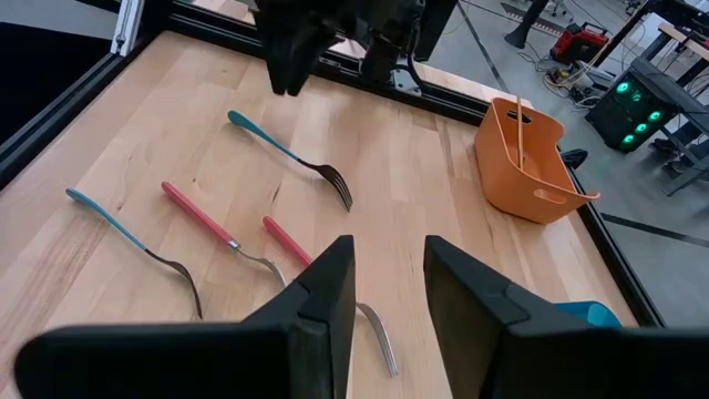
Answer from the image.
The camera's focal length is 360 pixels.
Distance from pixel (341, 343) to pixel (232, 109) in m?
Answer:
0.469 metres
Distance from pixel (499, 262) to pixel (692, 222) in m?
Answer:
3.183 metres
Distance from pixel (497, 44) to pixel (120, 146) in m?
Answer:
4.402 metres
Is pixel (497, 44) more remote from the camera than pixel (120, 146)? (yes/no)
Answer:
yes
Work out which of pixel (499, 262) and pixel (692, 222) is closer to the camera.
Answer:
pixel (499, 262)
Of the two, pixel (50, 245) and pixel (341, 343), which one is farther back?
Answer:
pixel (50, 245)
